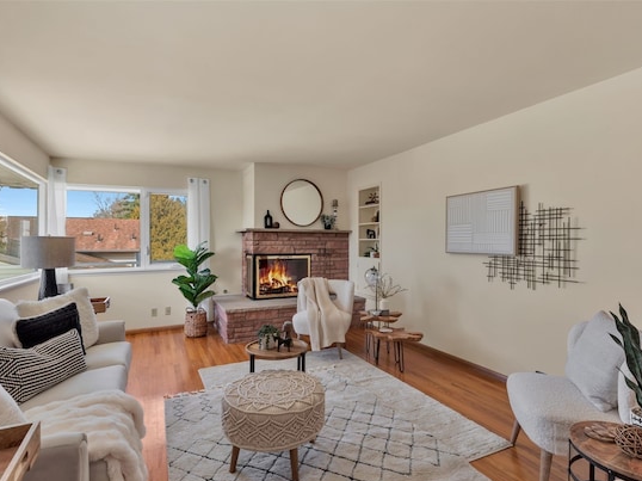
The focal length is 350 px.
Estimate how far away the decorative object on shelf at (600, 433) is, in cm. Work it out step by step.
Opposite edges: (584, 428), (616, 434)
Physical size ~ 14.3 cm
Apparent size = sqrt((616 - 584)**2 + (434 - 428)**2) = 33 px
Depth = focal length * physical size / apparent size = 350 * 14.3 / 33 = 151.7 cm
